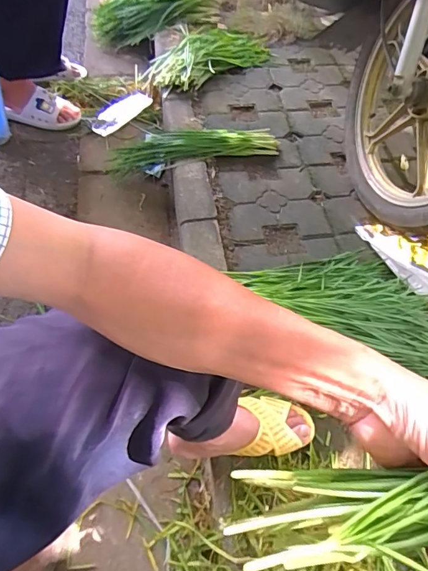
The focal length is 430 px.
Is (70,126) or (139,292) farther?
(70,126)

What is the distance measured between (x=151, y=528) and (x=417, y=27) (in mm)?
1002

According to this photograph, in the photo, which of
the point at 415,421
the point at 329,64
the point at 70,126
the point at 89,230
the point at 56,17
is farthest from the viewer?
the point at 329,64

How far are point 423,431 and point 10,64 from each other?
4.037ft

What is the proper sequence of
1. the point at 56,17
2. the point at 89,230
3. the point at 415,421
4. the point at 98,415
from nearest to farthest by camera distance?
the point at 415,421 < the point at 89,230 < the point at 98,415 < the point at 56,17

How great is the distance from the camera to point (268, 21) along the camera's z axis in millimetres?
1434

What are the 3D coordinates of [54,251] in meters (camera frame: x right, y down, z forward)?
(-0.107, -0.024, 0.296)

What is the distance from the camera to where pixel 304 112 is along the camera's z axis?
4.097 feet

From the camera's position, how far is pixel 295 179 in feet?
3.630

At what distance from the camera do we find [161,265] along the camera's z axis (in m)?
0.301

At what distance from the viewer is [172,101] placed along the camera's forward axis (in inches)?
48.22

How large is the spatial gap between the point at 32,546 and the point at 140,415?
0.179 metres

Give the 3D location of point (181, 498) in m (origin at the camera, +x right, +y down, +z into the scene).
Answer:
(-0.054, 0.364, 0.779)

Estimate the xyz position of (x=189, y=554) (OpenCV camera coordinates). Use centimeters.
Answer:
(-3.8, 42.6, 72.7)

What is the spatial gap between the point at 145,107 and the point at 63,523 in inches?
44.38

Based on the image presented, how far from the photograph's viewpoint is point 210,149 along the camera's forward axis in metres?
1.112

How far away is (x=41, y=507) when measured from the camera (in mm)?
427

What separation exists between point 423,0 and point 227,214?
56.3cm

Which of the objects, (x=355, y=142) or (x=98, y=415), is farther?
(x=355, y=142)

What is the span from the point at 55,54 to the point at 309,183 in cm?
71.3

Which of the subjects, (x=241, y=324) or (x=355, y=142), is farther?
(x=355, y=142)

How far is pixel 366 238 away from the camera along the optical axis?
98.6cm

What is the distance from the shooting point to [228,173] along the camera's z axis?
1.108 metres
